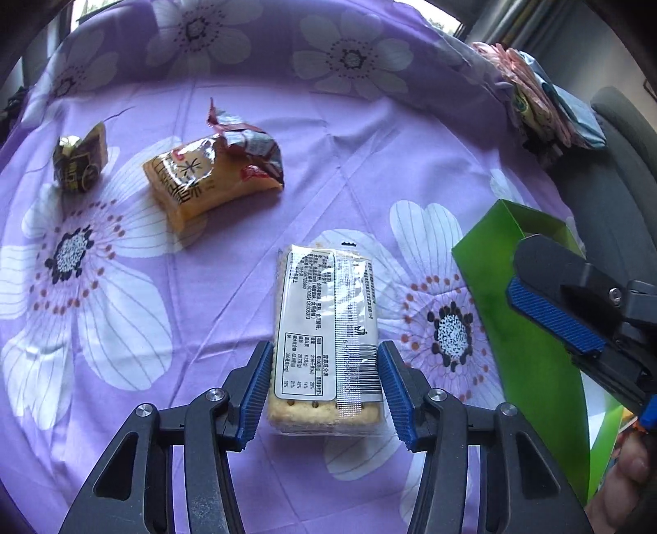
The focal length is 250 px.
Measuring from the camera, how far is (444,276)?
192mm

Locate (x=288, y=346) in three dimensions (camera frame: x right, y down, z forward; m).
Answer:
(-0.017, 0.030, 0.113)

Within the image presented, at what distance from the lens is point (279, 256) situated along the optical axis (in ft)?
0.525

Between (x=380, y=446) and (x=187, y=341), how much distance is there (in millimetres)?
120

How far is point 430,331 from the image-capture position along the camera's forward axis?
0.163 metres

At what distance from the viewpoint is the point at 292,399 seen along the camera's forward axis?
0.101 metres

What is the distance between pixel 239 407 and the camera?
0.232 ft

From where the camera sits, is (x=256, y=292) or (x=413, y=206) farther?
(x=413, y=206)

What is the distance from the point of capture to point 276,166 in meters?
0.177

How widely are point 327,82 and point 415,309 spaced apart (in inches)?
15.45

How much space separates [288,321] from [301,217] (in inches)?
3.51

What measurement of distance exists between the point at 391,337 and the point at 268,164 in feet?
0.495

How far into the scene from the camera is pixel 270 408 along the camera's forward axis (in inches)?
3.91

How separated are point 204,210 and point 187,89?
25.9cm

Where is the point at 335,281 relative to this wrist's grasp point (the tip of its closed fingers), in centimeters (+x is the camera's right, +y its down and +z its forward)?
(0.5, -3.5, 0.3)

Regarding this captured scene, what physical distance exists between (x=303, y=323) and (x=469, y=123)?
532 millimetres

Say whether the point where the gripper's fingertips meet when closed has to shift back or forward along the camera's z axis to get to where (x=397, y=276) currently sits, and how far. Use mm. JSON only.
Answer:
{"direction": "forward", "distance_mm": 47}

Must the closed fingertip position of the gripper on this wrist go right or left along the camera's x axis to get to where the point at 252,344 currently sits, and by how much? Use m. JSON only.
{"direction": "left", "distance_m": 0.040}

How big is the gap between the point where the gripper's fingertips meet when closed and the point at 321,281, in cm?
3.4

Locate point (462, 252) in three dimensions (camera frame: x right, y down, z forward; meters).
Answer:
(0.117, -0.025, 0.195)

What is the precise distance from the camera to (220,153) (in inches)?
6.00

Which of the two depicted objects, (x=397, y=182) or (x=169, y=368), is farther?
(x=397, y=182)

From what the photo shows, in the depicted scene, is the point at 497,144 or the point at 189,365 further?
the point at 497,144

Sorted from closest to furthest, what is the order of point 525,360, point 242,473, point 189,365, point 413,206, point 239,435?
point 239,435 → point 242,473 → point 189,365 → point 525,360 → point 413,206

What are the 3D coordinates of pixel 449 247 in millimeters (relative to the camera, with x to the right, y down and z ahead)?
(113, -31, 211)

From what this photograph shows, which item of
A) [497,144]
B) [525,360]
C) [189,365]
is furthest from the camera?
[497,144]

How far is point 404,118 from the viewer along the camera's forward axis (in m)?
0.319
